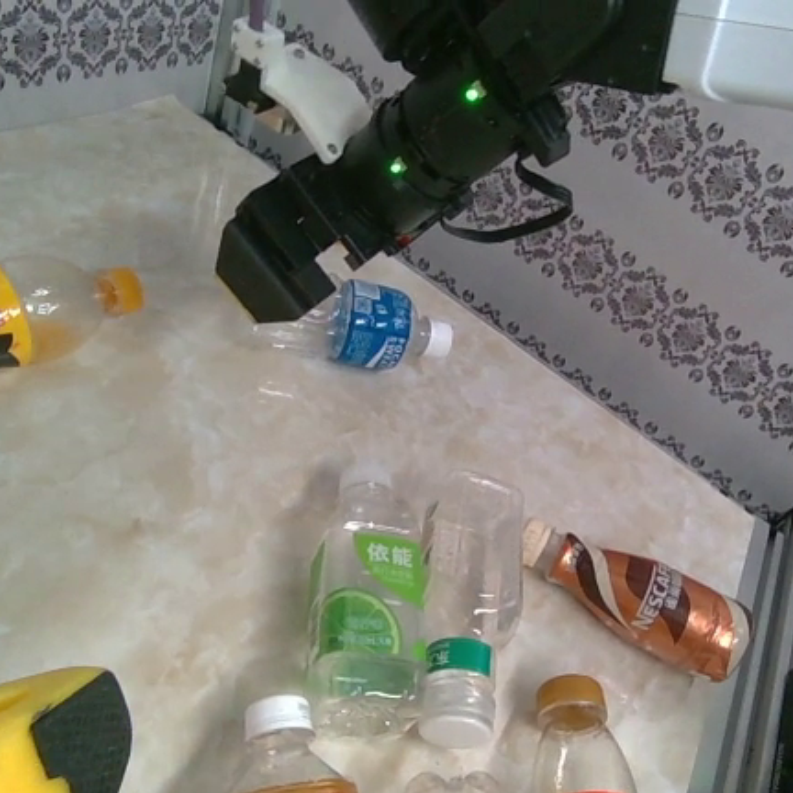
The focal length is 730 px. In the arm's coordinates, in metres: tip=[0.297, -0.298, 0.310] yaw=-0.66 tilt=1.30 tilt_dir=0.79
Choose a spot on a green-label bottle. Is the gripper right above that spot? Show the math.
Green-label bottle: at (358, 615)
Going straight down, the gripper lands: below the image
Offset right in the image ≈ 0.035 m
Offset up in the image ≈ 0.164 m
Image right, in the arm's axes = (cos(yaw), sin(yaw)) = (cos(-0.66), sin(-0.66)) = (0.790, -0.613)
Image up, in the arm's axes = (-sin(yaw), cos(yaw)) = (0.613, 0.790)
Move = offset right × image right + offset up × image up = 0.035 × (0.790, -0.613) + 0.164 × (0.613, 0.790) = (0.128, 0.108) m
New position = tip + move = (0.297, -0.298) + (0.128, 0.108) = (0.425, -0.190) m
Distance to move = √(0.128² + 0.108²) = 0.167 m
Lined up (within 0.02 m)? 0.167 ≥ 0.02, so no
